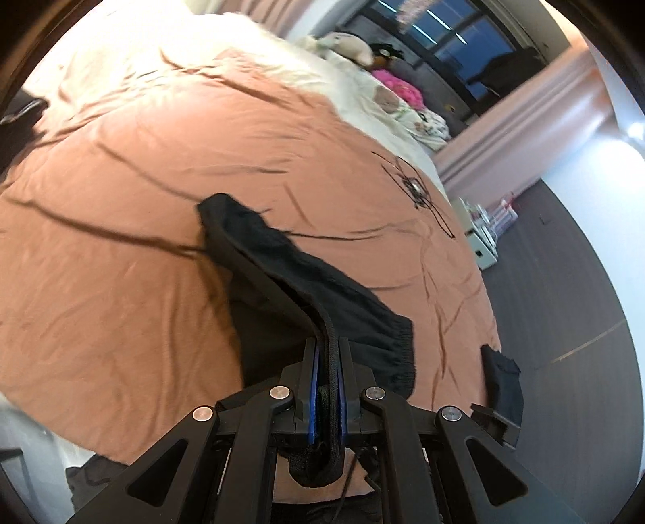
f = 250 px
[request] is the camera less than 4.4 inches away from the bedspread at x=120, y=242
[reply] No.
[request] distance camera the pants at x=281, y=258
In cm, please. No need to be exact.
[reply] About 29 centimeters.
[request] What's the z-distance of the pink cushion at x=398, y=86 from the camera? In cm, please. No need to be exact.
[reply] About 120 centimeters.
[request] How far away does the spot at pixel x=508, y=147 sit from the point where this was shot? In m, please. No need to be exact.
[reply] About 1.11 meters.
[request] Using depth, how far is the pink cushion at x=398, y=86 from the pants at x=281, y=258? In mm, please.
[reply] About 1613 millimeters.
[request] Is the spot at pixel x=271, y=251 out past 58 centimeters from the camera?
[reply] No.
